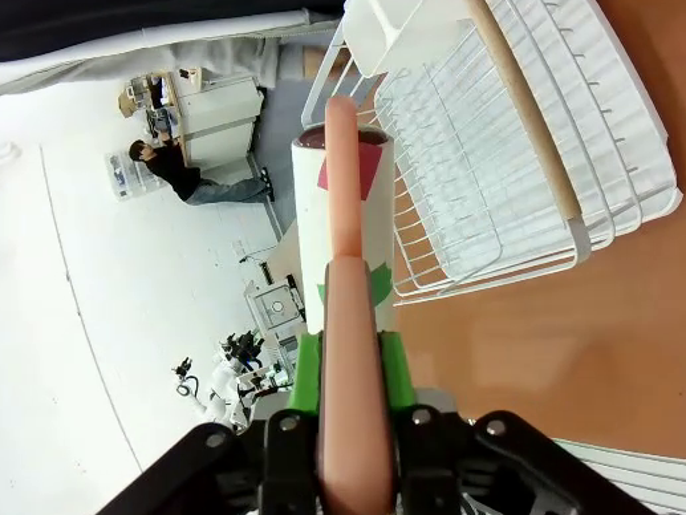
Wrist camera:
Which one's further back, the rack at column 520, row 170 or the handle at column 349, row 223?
The rack
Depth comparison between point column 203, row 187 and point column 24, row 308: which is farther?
Point column 203, row 187
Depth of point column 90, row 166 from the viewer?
464cm
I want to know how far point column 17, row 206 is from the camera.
417cm
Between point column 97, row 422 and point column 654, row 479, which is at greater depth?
Point column 97, row 422
